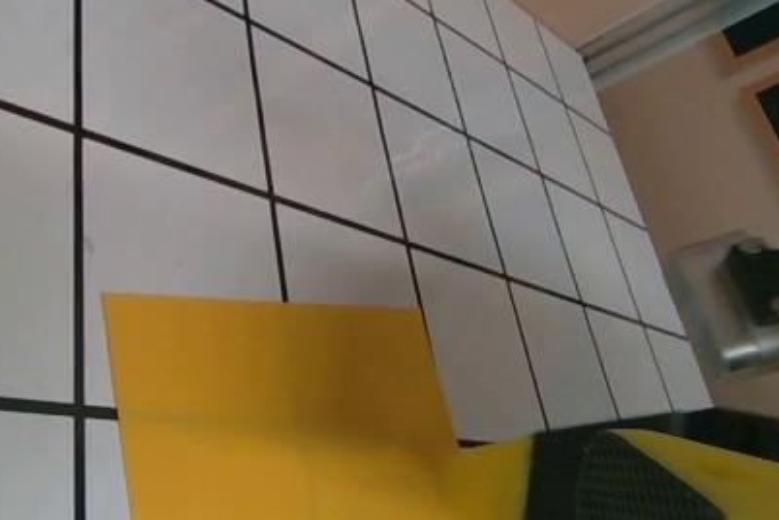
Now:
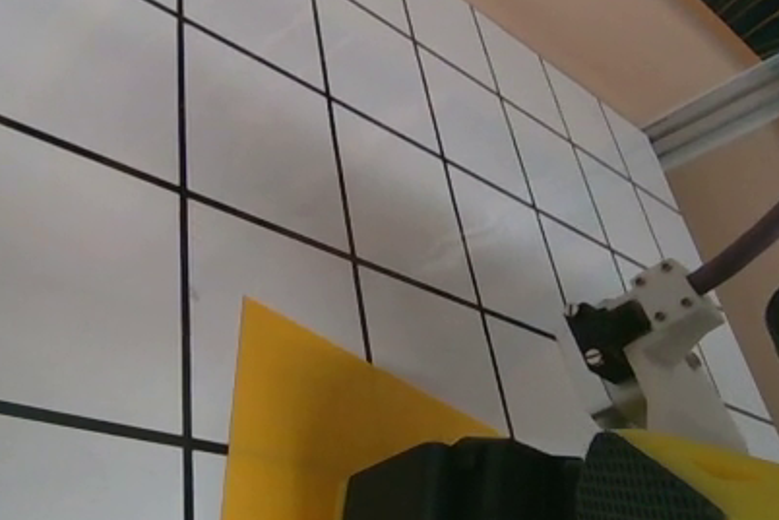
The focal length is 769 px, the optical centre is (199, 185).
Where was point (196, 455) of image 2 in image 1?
[89, 423]
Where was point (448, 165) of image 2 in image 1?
[377, 92]
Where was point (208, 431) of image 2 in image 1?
[103, 396]
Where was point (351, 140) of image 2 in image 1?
[274, 68]
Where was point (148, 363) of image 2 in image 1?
[34, 326]
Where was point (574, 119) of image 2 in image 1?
[509, 40]
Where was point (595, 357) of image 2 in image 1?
moved
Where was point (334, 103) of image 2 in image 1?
[254, 28]
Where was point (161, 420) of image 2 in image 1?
[48, 388]
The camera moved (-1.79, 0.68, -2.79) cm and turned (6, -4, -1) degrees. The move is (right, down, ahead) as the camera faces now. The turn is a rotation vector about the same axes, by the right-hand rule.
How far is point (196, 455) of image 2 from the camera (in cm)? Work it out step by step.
Match in image 1: (89, 423)
Lens distortion: small
With the camera's turn undone = (89, 423) rotated by (-6, 4, 1) degrees = (135, 511)
Disparity in x = 135 - 196 = -61 px
Pixels from centre = 135 - 199 = -64 px
Depth = (focal length × move right - pixels from centre × move ahead) / disparity = (769 × (-1.79) - (-64) × (-2.79)) / (-61) = (-1376.51 - 178.56) / (-61) = -1555.07 / (-61) = 25.5 cm
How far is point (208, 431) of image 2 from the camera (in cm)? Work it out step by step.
Match in image 1: (103, 396)
Lens distortion: small
With the camera's turn undone = (103, 396) rotated by (-6, 4, 1) degrees = (150, 482)
Disparity in x = 150 - 208 = -58 px
Pixels from centre = 150 - 199 = -49 px
Depth = (focal length × move right - pixels from centre × move ahead) / disparity = (769 × (-1.79) - (-49) × (-2.79)) / (-58) = (-1376.51 - 136.71) / (-58) = -1513.22 / (-58) = 26.1 cm
